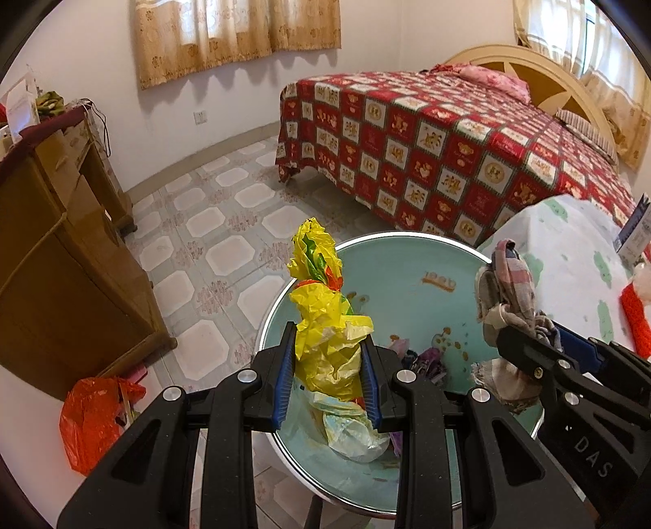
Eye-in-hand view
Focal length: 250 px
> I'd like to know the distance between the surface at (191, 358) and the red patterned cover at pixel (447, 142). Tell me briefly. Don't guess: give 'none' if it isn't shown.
Around 100.5 cm, point to point.
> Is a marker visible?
No.
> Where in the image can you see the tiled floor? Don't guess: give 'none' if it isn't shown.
(216, 228)
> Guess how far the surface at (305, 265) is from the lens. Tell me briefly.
Close to 14.2 cm.
